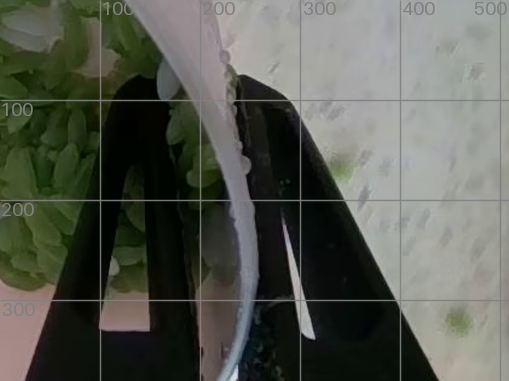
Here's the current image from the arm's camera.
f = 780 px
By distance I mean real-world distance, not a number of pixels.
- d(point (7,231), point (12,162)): 0.8 inches
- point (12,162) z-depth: 5.9 inches
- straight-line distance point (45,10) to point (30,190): 1.4 inches
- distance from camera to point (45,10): 5.6 inches
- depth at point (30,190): 6.0 inches
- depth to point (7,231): 6.4 inches
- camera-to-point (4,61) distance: 5.8 inches
